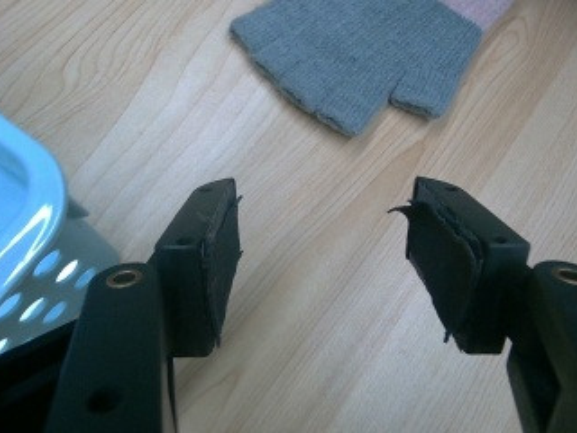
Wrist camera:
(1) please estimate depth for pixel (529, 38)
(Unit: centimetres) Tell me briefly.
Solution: 23.3 cm.
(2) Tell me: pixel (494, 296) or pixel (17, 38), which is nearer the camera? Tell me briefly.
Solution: Pixel (494, 296).
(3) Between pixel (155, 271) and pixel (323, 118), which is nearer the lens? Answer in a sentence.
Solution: Pixel (155, 271) sits closer.
